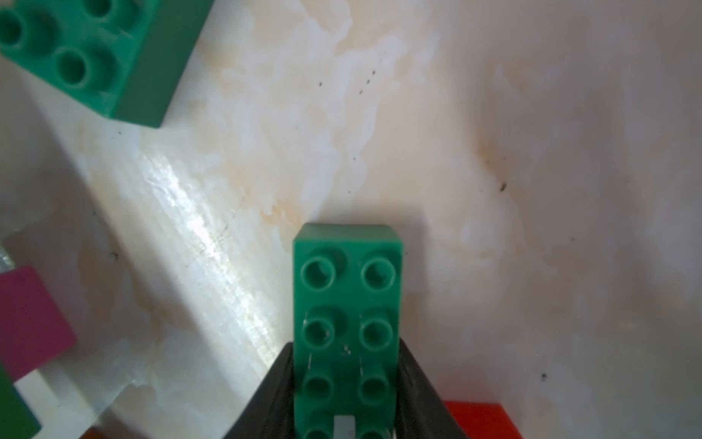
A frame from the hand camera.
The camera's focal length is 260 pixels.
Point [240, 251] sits 9 cm from the camera.
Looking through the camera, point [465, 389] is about 10 cm away.
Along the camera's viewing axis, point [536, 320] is 10 cm out.
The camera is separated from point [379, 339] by 8 cm.
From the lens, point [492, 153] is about 9 cm away.
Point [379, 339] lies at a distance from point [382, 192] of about 4 cm.
